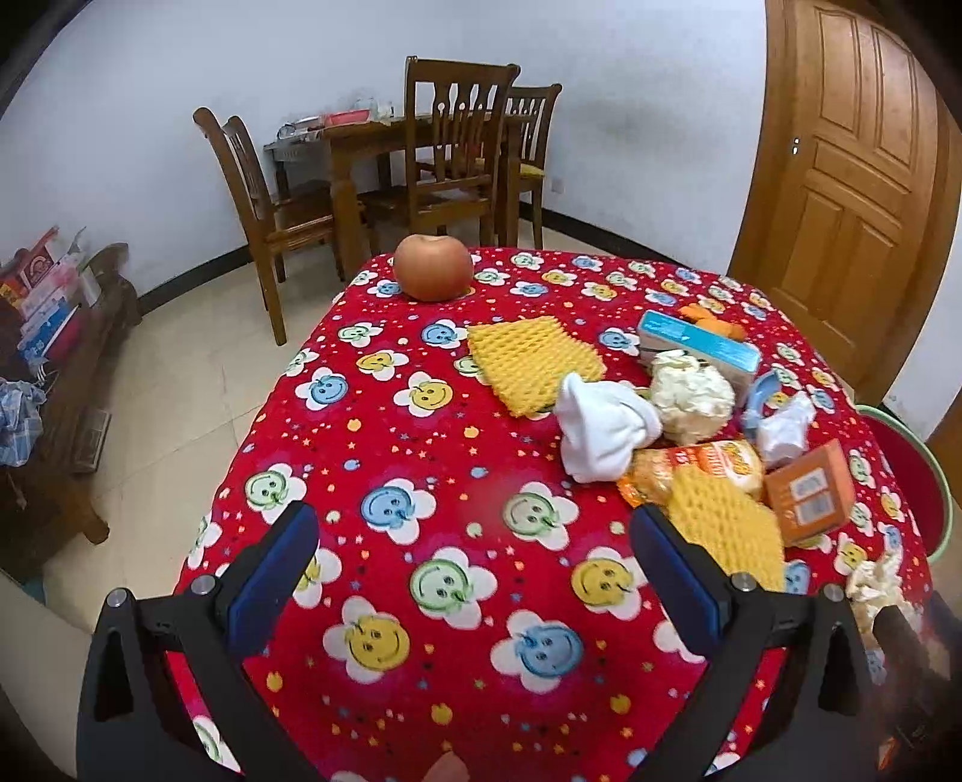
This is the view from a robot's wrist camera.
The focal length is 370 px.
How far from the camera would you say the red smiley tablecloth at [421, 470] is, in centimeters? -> 20.3 cm
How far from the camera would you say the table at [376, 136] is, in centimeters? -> 88.4 cm
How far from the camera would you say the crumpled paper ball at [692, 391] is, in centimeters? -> 18.1 cm
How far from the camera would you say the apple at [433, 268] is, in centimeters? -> 31.8 cm
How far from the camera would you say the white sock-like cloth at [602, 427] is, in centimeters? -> 16.6 cm
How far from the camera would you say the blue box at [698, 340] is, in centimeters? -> 21.0 cm
